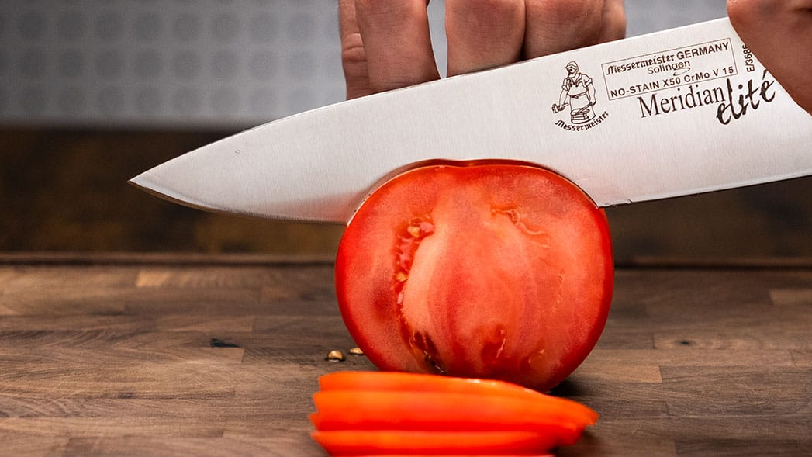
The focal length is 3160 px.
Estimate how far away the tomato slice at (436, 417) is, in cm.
77.6
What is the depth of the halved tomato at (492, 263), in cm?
82.8
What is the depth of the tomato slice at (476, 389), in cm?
78.0
